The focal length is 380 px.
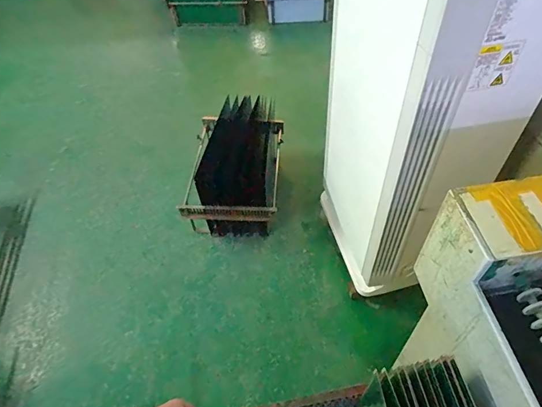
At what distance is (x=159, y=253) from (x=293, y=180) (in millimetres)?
819

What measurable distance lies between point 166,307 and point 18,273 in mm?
709

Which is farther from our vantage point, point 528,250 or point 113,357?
point 113,357

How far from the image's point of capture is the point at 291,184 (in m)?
2.22

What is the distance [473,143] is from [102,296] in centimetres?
161.2

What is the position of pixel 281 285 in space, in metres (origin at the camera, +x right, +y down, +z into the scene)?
(0.052, 0.361, 1.703)

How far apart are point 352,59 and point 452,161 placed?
757 mm

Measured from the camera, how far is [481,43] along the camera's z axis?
73.2 centimetres

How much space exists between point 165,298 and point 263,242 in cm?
49.6

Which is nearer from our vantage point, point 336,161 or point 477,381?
point 477,381

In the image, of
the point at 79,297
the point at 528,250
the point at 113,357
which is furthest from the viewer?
the point at 79,297

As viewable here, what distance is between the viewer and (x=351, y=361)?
1.47m

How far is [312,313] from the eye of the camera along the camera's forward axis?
64.36 inches

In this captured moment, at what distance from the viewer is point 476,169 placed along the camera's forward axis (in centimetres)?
106.9

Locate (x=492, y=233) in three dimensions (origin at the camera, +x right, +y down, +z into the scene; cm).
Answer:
(34.0, 4.5, 55.2)

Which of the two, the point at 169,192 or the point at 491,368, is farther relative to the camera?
the point at 169,192

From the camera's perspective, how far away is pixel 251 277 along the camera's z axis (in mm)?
1759

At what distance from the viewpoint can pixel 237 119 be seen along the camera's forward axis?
6.199ft

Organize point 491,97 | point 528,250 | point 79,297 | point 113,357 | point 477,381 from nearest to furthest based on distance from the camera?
point 528,250
point 477,381
point 491,97
point 113,357
point 79,297

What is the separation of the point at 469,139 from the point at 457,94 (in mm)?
185

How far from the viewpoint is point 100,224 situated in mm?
2066

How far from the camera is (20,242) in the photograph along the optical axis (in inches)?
78.43

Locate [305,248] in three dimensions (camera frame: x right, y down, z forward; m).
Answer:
(0.167, 0.214, 1.821)
